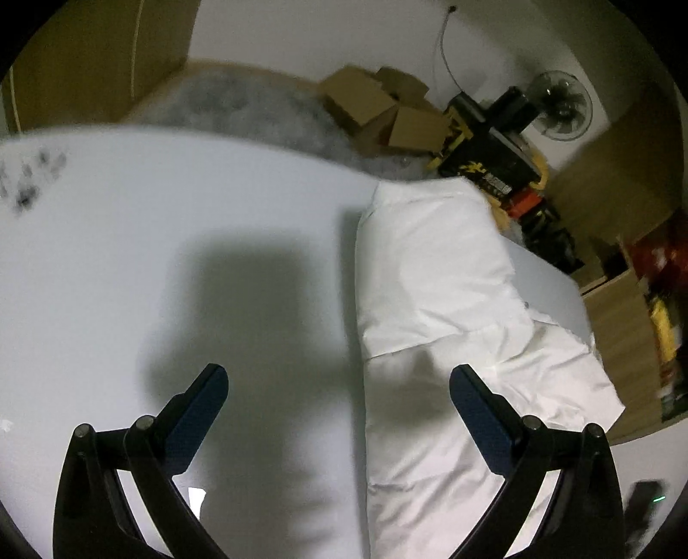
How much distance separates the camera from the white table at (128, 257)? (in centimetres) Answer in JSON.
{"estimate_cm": 14.7}

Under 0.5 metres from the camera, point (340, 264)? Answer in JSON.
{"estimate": true}

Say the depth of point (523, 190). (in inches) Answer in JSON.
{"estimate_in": 51.9}

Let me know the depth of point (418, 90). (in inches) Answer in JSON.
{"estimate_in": 40.0}

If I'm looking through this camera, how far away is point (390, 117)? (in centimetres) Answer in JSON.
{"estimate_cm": 83.9}

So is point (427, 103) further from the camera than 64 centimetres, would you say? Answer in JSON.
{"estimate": true}

